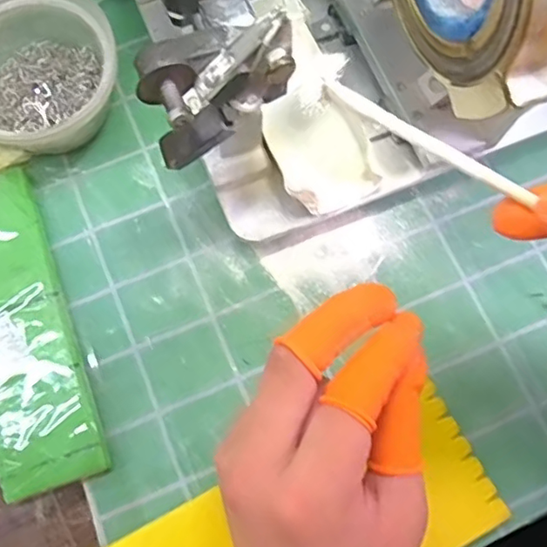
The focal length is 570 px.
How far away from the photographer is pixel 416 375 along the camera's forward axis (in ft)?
0.779

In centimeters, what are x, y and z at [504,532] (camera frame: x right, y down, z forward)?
(11.7, 13.2, 29.7)

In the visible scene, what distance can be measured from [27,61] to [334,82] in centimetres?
21.4

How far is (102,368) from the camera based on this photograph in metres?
0.307

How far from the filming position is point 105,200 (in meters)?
0.339

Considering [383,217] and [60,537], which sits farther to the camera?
[383,217]

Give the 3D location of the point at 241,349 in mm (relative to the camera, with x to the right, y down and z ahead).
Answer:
(-18, 43, 319)

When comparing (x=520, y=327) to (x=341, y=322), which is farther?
(x=520, y=327)

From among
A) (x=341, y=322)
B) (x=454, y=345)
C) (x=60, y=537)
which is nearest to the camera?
(x=341, y=322)

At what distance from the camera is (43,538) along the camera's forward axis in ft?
0.951

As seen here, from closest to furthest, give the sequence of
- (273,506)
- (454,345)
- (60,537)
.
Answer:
(273,506) → (60,537) → (454,345)

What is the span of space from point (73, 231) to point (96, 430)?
0.384ft

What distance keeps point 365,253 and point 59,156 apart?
0.196 metres

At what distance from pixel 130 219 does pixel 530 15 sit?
0.231 meters

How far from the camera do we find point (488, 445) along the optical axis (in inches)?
12.28

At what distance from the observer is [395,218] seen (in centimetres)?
34.3

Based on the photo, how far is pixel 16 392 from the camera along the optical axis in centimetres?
29.3

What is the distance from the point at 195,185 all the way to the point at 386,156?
0.373 feet

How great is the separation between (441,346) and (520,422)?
0.186 ft

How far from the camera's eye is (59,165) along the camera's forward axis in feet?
1.129

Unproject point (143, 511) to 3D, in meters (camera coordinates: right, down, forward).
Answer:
(-0.067, 0.123, 0.291)

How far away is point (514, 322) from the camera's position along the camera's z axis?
32.7cm

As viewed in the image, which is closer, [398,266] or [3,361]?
[3,361]
